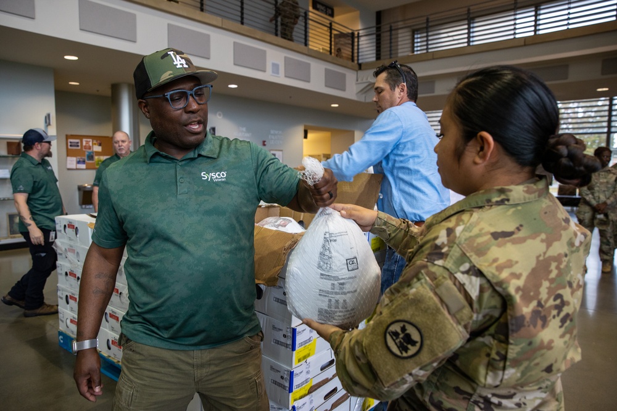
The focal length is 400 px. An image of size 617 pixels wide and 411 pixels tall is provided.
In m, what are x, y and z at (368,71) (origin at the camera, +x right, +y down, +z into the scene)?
(1.43, -3.18, 9.50)

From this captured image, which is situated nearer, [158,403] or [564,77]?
[158,403]

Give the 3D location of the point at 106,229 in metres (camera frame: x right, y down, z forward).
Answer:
(-0.66, 0.08, 1.31)

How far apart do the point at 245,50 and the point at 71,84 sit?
11.7ft

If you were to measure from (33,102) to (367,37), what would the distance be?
351 inches

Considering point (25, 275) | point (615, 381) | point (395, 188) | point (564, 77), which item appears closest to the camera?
point (395, 188)

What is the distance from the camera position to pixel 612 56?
725 centimetres

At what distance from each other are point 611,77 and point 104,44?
858 cm

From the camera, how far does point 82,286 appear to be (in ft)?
4.45

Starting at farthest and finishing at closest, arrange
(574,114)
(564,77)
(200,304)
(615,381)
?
(574,114) > (564,77) > (615,381) > (200,304)

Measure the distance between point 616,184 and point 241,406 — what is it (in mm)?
6246

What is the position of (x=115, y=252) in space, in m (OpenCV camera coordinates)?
(-0.67, 0.16, 1.38)

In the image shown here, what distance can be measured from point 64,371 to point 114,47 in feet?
14.2

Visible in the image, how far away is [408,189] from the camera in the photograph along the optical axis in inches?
76.7

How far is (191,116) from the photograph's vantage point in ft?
4.27

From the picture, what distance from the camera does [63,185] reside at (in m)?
8.36

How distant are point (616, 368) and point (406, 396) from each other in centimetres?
302

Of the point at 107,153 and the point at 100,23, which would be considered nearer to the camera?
the point at 100,23

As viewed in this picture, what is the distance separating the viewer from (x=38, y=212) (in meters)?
3.80

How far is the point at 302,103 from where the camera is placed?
10.2 metres

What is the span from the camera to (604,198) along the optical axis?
5.58 m

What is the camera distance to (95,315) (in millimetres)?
1369

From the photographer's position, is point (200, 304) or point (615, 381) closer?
point (200, 304)
